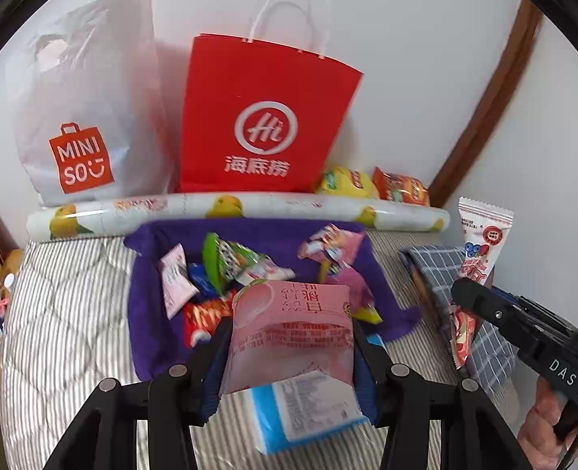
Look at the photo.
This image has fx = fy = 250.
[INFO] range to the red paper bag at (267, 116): 30 centimeters
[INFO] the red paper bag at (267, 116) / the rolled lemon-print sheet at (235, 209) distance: 13 centimeters
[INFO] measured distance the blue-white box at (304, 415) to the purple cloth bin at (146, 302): 20 centimeters
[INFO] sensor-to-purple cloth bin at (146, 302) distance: 23 centimeters
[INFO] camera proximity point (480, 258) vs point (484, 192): Point (480, 258)
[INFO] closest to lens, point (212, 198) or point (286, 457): Point (286, 457)
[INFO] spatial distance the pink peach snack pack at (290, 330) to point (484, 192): 73 centimeters
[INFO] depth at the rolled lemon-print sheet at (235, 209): 34 centimeters
